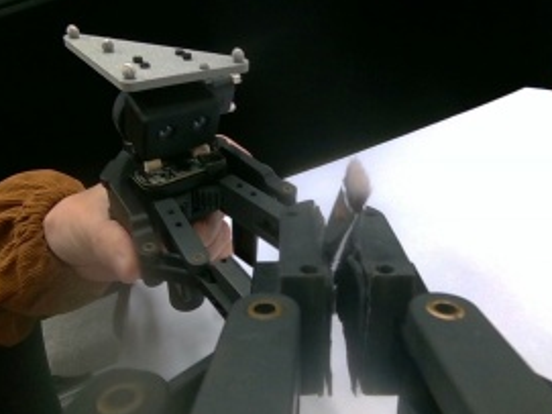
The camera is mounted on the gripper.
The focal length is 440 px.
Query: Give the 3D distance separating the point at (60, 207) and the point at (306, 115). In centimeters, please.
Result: 65.9
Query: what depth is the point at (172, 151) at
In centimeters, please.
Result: 23.3
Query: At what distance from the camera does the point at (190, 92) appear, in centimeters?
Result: 22.4
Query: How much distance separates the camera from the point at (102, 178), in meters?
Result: 0.229
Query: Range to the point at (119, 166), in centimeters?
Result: 23.1
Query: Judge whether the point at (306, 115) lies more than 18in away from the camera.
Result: yes
